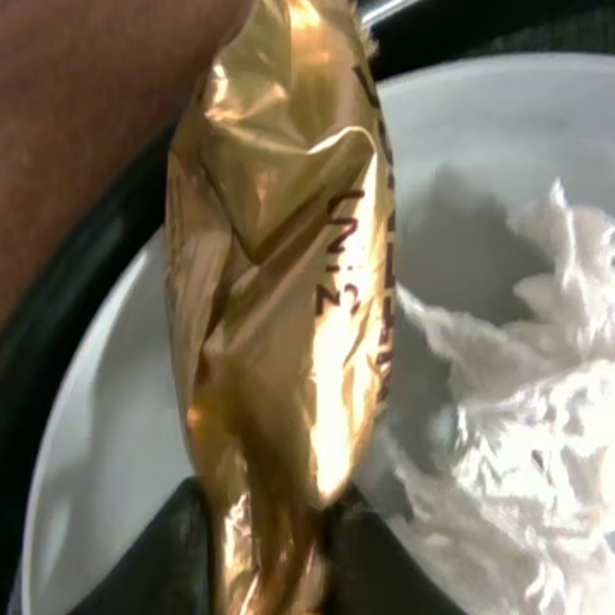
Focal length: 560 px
Operator: For this image, determine the depth of the wrapper at pixel (280, 158).
(A) 8.3 cm
(B) 4.2 cm
Robot: A
Operator: Aligning with the wrapper at pixel (280, 158). Lateral correction? Vertical correction?
(A) 0.2 cm right and 5.6 cm up
(B) 0.2 cm right and 5.6 cm down
Robot: A
